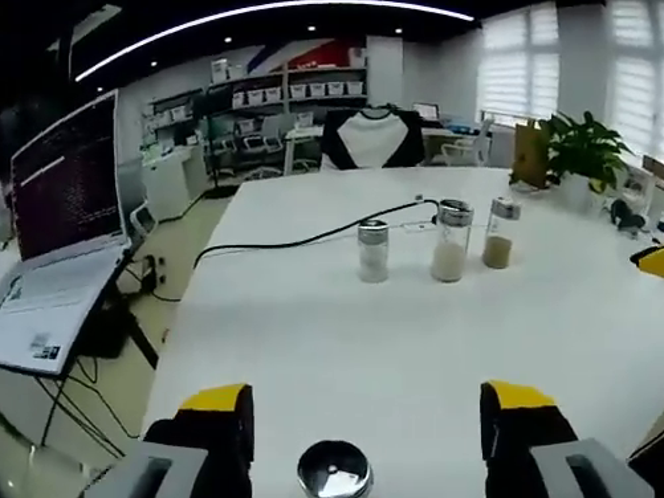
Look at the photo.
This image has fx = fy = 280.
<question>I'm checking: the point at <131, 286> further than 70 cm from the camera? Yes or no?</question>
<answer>Yes.</answer>
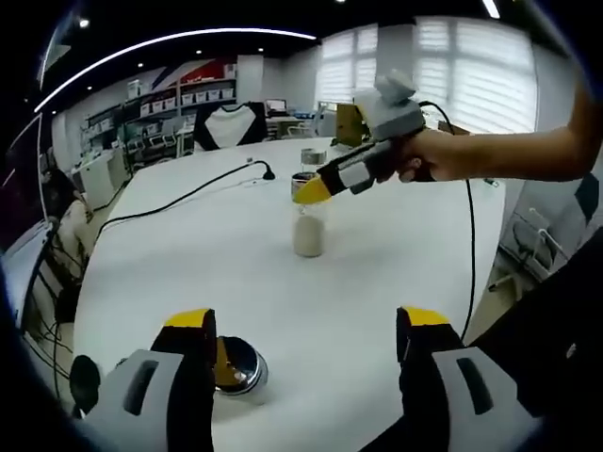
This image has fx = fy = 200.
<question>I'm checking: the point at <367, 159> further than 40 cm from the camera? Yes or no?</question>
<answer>No.</answer>
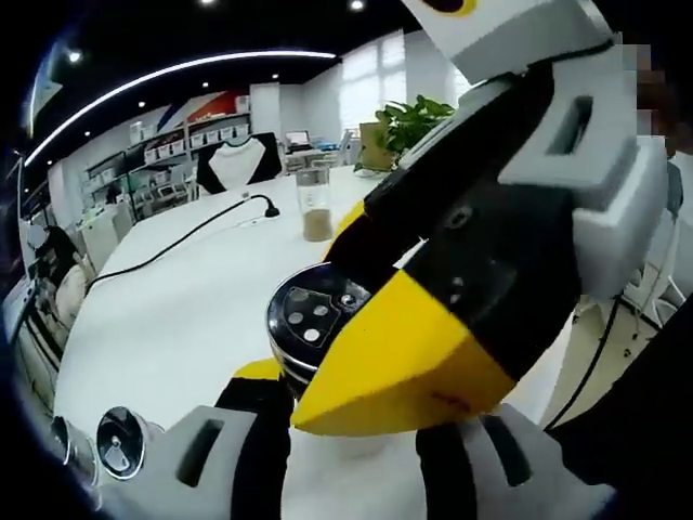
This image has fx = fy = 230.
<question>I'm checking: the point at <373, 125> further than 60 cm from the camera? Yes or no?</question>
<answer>Yes.</answer>
